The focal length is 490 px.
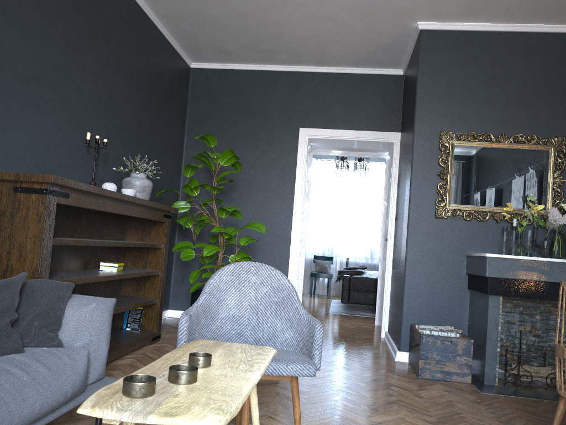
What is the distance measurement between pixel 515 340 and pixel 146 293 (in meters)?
3.17

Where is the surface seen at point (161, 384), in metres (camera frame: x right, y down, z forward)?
(-0.29, 0.39, 1.17)

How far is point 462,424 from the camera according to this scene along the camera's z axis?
2716 millimetres

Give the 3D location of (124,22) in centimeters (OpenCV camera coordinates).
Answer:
(-133, -166, 412)

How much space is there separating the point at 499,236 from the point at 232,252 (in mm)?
2846

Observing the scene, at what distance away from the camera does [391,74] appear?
556 cm

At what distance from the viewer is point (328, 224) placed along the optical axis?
10051mm

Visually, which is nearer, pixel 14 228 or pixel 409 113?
pixel 14 228

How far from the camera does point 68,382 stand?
6.08 feet

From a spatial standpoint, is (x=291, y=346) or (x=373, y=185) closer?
(x=291, y=346)

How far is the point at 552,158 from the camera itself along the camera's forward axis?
13.7 ft

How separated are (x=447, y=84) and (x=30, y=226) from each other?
3542mm

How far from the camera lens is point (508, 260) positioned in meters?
3.62

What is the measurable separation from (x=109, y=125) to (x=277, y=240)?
2.32m

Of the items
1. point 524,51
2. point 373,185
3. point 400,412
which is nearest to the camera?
point 400,412

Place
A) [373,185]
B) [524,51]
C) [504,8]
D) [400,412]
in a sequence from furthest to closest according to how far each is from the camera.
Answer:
[373,185]
[524,51]
[504,8]
[400,412]

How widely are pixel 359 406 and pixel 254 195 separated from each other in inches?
126

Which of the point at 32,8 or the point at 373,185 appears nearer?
the point at 32,8

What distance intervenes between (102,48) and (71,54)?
451 mm

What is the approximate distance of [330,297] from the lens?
31.2 ft

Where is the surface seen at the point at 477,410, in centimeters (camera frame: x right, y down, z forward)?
(118, 116, 298)

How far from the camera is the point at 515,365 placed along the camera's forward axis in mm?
3870

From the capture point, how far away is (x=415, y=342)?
3.91 metres
